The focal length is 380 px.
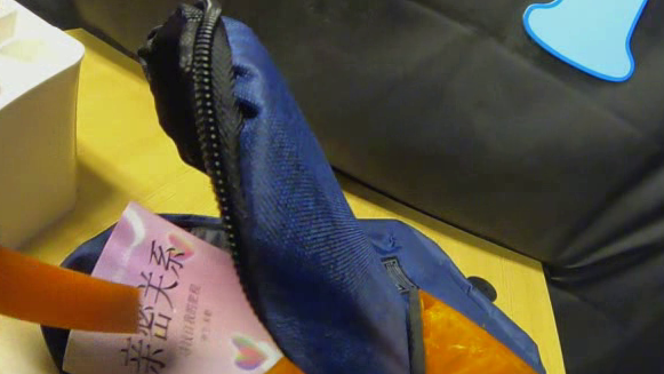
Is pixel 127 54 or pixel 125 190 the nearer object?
pixel 125 190

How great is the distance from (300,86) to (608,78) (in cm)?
42.0

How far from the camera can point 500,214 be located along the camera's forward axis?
52.2cm

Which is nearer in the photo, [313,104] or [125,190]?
[125,190]

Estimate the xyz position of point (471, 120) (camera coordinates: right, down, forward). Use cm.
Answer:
(18.0, -9.6, 44.2)

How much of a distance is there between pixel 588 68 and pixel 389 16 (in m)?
0.267

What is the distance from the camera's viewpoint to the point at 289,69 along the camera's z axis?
472mm

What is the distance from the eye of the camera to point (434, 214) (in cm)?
56.2

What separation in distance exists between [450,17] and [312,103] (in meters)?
0.227

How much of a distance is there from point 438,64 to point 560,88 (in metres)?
0.165

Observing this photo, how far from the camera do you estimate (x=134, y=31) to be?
19.70 inches

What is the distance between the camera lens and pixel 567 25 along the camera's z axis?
0.331 metres

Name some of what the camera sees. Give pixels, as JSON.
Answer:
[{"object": "blue schoolbag", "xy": [297, 207]}]

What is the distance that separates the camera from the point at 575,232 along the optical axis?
50.4cm

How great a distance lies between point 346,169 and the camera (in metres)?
0.552

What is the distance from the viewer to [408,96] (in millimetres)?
448

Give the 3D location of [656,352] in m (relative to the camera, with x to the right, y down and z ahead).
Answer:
(0.645, 0.454, 0.470)

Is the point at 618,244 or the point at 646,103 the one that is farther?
the point at 618,244
